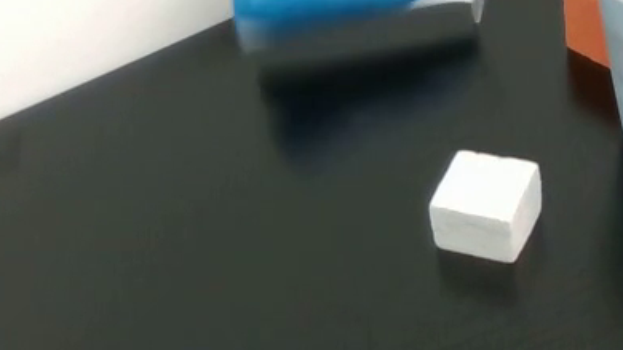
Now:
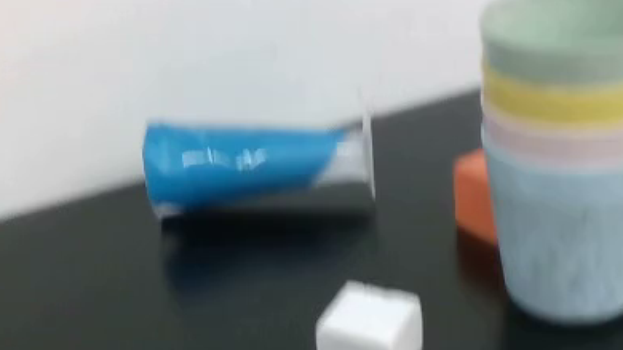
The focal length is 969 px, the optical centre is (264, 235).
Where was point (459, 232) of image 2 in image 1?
[570, 54]
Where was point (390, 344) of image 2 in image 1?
[511, 221]
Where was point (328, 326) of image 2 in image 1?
[444, 206]
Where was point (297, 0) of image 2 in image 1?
out of view
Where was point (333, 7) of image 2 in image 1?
out of view
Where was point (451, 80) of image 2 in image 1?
out of view
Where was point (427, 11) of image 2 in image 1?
out of view
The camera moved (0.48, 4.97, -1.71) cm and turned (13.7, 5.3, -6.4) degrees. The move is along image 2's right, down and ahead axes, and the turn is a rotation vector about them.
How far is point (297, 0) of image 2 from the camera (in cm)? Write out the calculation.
In image 1: out of view, so can't triangulate
Depth by eye ≈ 64.1 cm
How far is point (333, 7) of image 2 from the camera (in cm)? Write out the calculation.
In image 1: out of view, so can't triangulate
Depth by eye ≈ 65.2 cm
